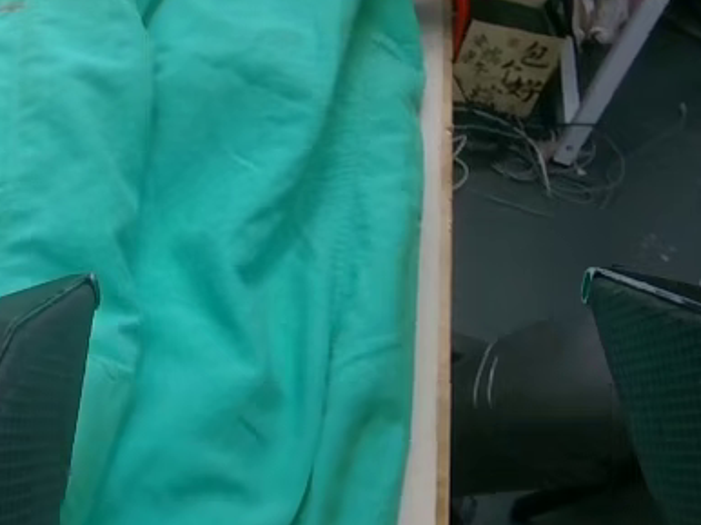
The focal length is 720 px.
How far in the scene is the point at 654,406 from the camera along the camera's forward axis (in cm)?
9.3

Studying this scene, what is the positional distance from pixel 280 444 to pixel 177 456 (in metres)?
0.03

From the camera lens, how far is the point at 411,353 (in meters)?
0.21

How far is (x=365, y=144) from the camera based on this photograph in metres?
0.25

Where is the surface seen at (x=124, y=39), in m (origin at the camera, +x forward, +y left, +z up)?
(0.215, 0.071, 0.070)

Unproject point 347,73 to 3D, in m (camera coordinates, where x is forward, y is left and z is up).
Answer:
(0.276, 0.001, 0.073)

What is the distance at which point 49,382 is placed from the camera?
3.11 inches

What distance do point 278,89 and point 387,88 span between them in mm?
60

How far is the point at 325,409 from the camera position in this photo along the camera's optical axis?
181mm

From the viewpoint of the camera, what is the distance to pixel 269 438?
0.17 m

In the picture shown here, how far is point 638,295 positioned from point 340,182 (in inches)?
5.89

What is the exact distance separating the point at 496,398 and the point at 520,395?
16mm

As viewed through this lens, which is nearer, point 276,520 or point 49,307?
point 49,307

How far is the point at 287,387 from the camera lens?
0.18 m

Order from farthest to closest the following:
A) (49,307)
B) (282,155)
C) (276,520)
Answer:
(282,155)
(276,520)
(49,307)

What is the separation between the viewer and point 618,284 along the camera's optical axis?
10.2 cm

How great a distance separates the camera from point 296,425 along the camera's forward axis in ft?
0.58

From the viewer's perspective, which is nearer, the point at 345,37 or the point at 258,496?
the point at 258,496

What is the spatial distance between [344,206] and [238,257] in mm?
48

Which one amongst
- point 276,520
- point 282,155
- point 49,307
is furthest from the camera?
point 282,155

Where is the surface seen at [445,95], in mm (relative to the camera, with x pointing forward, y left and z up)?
(320, -41, 74)

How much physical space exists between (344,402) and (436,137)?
0.15 metres

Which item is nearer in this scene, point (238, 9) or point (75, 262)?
point (75, 262)
